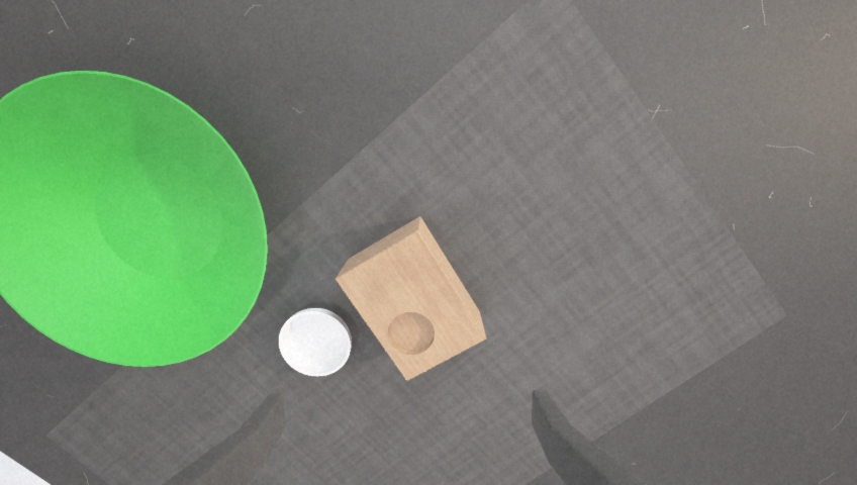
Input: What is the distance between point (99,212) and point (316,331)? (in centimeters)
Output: approx. 16.5 cm
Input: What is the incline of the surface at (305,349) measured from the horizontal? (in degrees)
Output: approx. 1°
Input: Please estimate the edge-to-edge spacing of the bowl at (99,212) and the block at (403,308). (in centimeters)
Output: approx. 4.1 cm
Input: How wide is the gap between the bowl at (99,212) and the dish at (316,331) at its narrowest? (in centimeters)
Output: approx. 3.6 cm
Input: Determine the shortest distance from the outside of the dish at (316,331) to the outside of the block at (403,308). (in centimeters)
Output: approx. 2.5 cm
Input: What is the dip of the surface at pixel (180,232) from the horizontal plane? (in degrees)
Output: approx. 0°
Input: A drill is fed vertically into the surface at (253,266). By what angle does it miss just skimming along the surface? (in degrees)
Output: approx. 46°
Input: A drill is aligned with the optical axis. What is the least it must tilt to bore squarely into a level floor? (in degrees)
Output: approx. 15°
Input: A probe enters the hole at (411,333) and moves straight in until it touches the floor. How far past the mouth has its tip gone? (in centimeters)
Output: approx. 0.5 cm
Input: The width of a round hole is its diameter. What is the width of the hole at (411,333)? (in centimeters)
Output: approx. 3.0 cm
